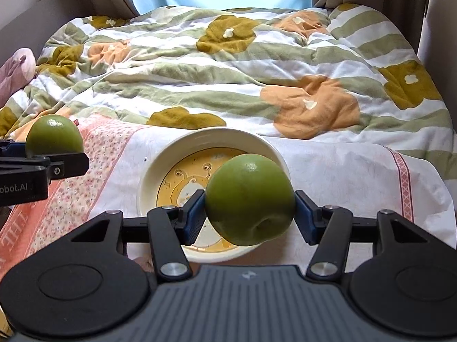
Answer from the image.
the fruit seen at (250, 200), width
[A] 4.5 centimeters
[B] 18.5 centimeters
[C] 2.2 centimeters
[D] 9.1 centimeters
A
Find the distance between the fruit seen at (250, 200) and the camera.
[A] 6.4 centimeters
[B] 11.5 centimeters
B
